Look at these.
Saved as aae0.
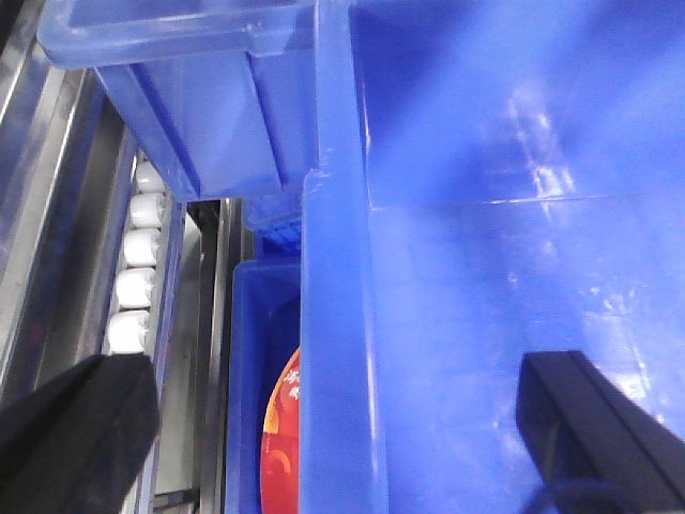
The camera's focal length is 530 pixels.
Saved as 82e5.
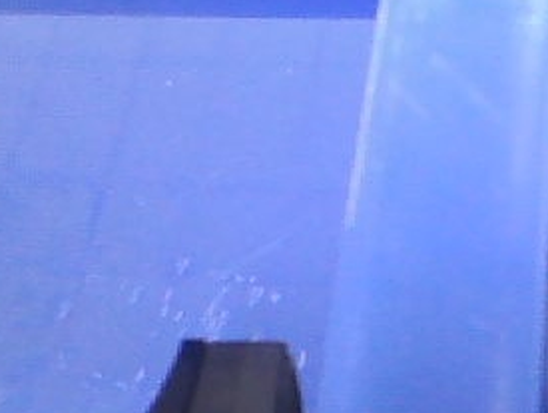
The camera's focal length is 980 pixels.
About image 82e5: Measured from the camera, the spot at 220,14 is 33 centimetres away.
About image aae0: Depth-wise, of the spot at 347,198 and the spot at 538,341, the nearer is the spot at 347,198.
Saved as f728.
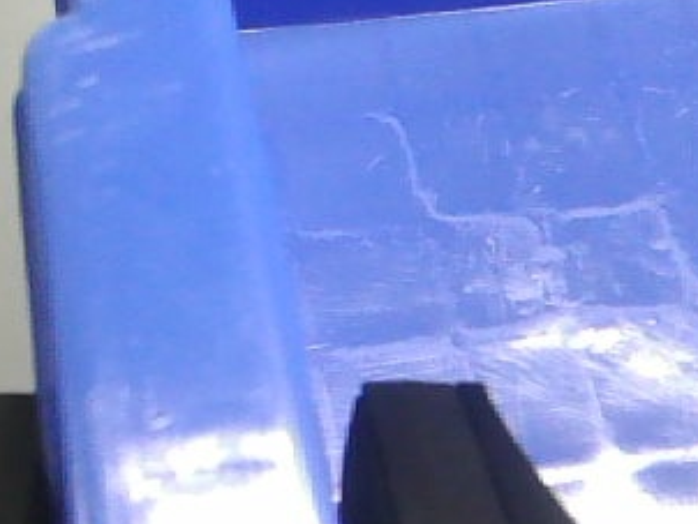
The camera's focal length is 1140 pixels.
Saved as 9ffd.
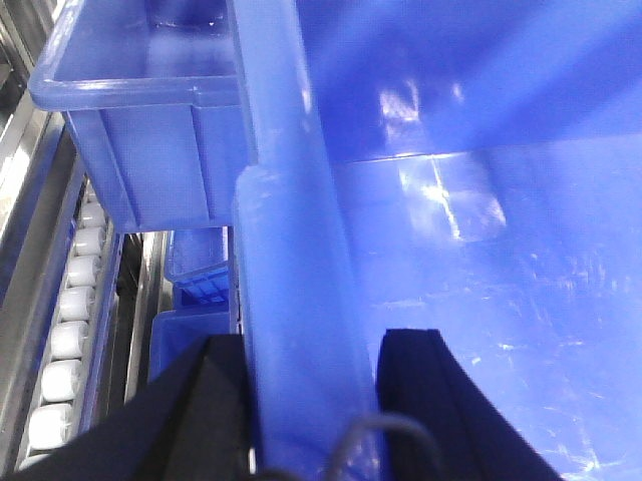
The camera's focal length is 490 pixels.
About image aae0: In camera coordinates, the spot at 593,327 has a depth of 33 centimetres.
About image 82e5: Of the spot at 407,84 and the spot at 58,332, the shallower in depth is the spot at 407,84.
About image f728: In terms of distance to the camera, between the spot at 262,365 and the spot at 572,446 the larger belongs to the spot at 572,446.
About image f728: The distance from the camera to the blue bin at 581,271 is 31 centimetres.
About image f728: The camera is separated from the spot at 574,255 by 31 centimetres.
